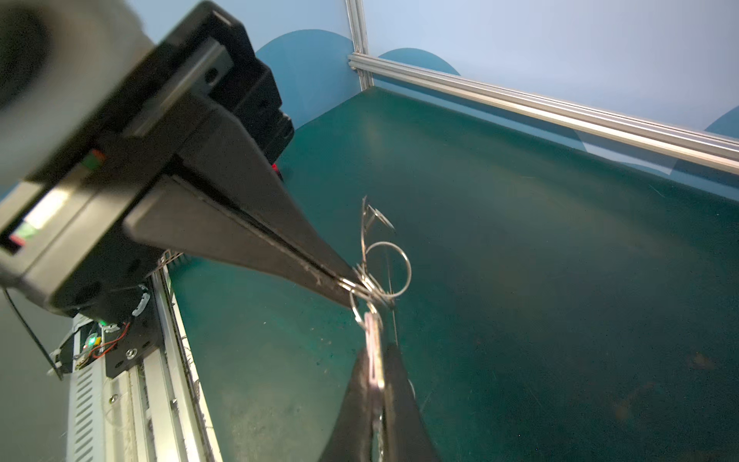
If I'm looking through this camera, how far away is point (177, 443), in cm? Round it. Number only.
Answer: 30
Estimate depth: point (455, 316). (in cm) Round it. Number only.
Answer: 34
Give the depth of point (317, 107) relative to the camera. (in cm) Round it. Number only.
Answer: 83
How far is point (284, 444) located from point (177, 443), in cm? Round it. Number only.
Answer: 13
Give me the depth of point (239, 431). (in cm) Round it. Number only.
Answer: 29
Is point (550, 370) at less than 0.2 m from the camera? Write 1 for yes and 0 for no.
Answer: 0
